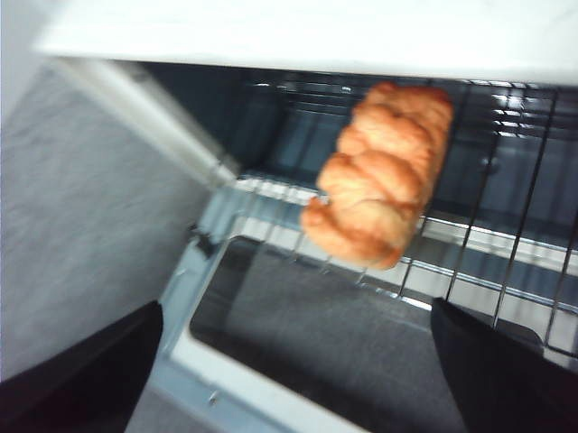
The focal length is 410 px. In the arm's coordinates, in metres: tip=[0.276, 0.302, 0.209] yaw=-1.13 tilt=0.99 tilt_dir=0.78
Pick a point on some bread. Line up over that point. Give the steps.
Bread: at (384, 171)
Spot straight below the gripper: (421, 391)
Offset right in the picture ≈ 0.020 m, ignoring height (the point only appears left of the landing spot because of the viewpoint)
Offset up in the picture ≈ 0.082 m
Picture right, in the arm's axes = (cos(yaw), sin(yaw)) = (cos(-1.13), sin(-1.13)) = (0.427, -0.904)
Picture up, in the arm's axes = (-sin(yaw), cos(yaw)) = (0.904, 0.427)
Move = offset right × picture right + offset up × picture up = 0.020 × (0.427, -0.904) + 0.082 × (0.904, 0.427) = (0.083, 0.017) m
Target = tip + move = (0.276, 0.302) + (0.083, 0.017) = (0.359, 0.319) m
Length of the move = √(0.083² + 0.017²) = 0.085 m
Lined up before the move (within 0.02 m)? 0.085 ≥ 0.02, so no
